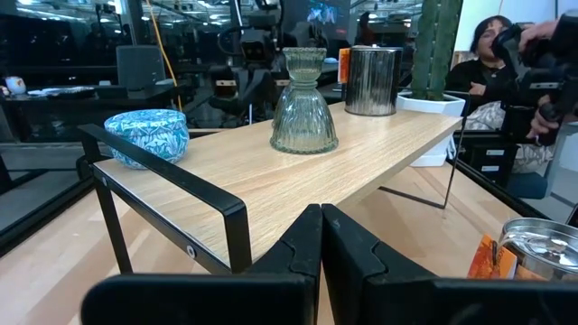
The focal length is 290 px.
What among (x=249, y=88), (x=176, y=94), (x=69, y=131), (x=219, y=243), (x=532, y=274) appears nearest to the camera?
(x=219, y=243)

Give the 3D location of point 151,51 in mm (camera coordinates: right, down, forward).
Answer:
(-1383, -1127, 2859)

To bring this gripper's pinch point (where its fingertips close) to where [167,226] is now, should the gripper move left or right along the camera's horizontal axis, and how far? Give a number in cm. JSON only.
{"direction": "left", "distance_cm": 8.0}

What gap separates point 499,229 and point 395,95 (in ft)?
0.788

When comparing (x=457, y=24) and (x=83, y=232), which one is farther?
(x=457, y=24)

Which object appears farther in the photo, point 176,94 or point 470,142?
point 176,94

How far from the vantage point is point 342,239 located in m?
0.076

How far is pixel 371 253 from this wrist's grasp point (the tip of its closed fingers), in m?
0.042

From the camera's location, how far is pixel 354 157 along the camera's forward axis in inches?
10.19

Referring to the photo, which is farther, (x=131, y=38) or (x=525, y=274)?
(x=131, y=38)

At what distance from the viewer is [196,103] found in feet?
11.277

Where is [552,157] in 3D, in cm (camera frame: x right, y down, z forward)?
(126.1, -3.8, 139.9)

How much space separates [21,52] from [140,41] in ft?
3.467

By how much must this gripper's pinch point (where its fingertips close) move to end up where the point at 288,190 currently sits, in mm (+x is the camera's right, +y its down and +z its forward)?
(-12, -2, 90)

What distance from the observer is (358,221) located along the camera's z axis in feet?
1.397

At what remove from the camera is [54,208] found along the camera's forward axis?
1.457 ft

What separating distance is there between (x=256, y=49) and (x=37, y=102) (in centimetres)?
187.7

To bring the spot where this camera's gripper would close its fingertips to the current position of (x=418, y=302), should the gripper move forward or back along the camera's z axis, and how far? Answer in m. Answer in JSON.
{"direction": "back", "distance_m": 0.071}

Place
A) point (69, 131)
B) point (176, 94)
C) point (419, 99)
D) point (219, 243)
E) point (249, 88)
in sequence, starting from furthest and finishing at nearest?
point (69, 131) > point (176, 94) > point (419, 99) > point (249, 88) > point (219, 243)

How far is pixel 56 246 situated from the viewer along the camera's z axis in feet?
1.187

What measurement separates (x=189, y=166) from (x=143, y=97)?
208.2cm

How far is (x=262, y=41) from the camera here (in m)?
0.503

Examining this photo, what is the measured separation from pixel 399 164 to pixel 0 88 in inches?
91.94

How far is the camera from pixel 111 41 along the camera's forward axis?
3.190 m

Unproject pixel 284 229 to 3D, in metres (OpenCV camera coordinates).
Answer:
(-0.004, 0.034, 0.156)

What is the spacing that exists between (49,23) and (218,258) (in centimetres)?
391.9

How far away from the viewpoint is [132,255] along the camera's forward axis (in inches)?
13.80
